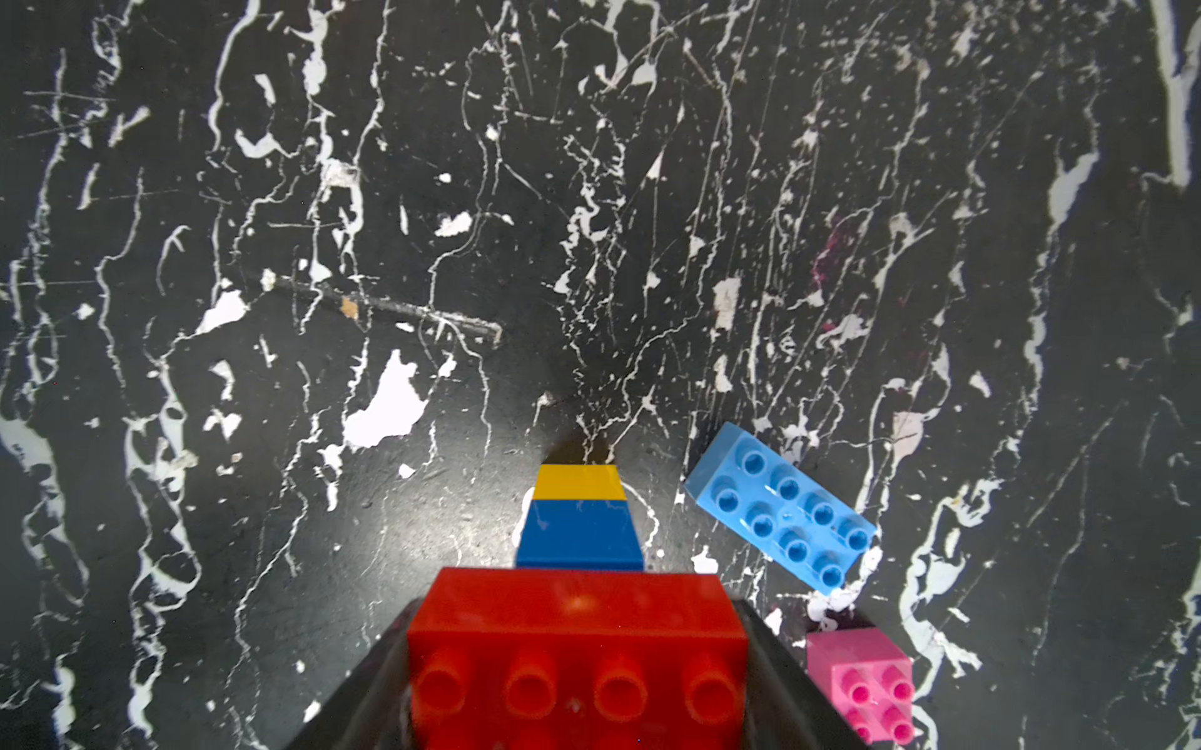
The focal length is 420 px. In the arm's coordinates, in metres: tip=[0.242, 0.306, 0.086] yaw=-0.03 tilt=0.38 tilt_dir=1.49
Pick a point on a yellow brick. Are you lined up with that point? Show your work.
Yellow brick: pixel (580, 479)
Where the gripper would land: (587, 618)
Error right in the picture ≈ -0.001 m
Error up in the picture ≈ 0.011 m
Picture right, in the arm's axes = (cos(yaw), sin(yaw)) = (cos(-0.03), sin(-0.03)) = (1.000, -0.030)
Picture up, in the arm's axes = (-sin(yaw), cos(yaw)) = (0.030, 1.000)
Move = error right × picture right + error up × picture up = -0.001 × (1.000, -0.030) + 0.011 × (0.030, 1.000) = (-0.001, 0.011) m
New position = tip + move = (0.242, 0.306) + (-0.001, 0.011) = (0.241, 0.317) m
Length of the move = √((-0.001)² + 0.011²) = 0.011 m
Lined up (within 0.02 m)? 0.011 < 0.02, so yes
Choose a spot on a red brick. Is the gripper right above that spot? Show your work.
Red brick: pixel (570, 604)
Where the gripper would land: (587, 618)
Error right in the picture ≈ -0.004 m
Error up in the picture ≈ 0.009 m
Picture right, in the arm's axes = (cos(yaw), sin(yaw)) = (cos(-0.03), sin(-0.03)) = (1.000, -0.030)
Picture up, in the arm's axes = (-sin(yaw), cos(yaw)) = (0.030, 1.000)
Move = error right × picture right + error up × picture up = -0.004 × (1.000, -0.030) + 0.009 × (0.030, 1.000) = (-0.004, 0.009) m
New position = tip + move = (0.242, 0.306) + (-0.004, 0.009) = (0.238, 0.315) m
Length of the move = √((-0.004)² + 0.009²) = 0.010 m
Lined up (within 0.02 m)? 0.010 < 0.02, so yes
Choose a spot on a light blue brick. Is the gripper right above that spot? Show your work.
Light blue brick: pixel (780, 507)
Where the gripper would land: (587, 618)
Error right in the picture ≈ 0.074 m
Error up in the picture ≈ 0.000 m
Picture right, in the arm's axes = (cos(yaw), sin(yaw)) = (cos(-0.03), sin(-0.03)) = (1.000, -0.030)
Picture up, in the arm's axes = (-sin(yaw), cos(yaw)) = (0.030, 1.000)
Move = error right × picture right + error up × picture up = 0.074 × (1.000, -0.030) + 0.000 × (0.030, 1.000) = (0.074, -0.002) m
New position = tip + move = (0.242, 0.306) + (0.074, -0.002) = (0.316, 0.304) m
Length of the move = √(0.074² + (-0.002)²) = 0.074 m
Lined up (within 0.02 m)? 0.074 ≥ 0.02, so no
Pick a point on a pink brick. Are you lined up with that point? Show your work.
Pink brick: pixel (861, 682)
Where the gripper would land: (587, 618)
Error right in the picture ≈ 0.108 m
Error up in the picture ≈ -0.063 m
Picture right, in the arm's axes = (cos(yaw), sin(yaw)) = (cos(-0.03), sin(-0.03)) = (1.000, -0.030)
Picture up, in the arm's axes = (-sin(yaw), cos(yaw)) = (0.030, 1.000)
Move = error right × picture right + error up × picture up = 0.108 × (1.000, -0.030) + (-0.063) × (0.030, 1.000) = (0.106, -0.066) m
New position = tip + move = (0.242, 0.306) + (0.106, -0.066) = (0.348, 0.240) m
Length of the move = √(0.106² + (-0.066)²) = 0.125 m
Lined up (within 0.02 m)? 0.125 ≥ 0.02, so no
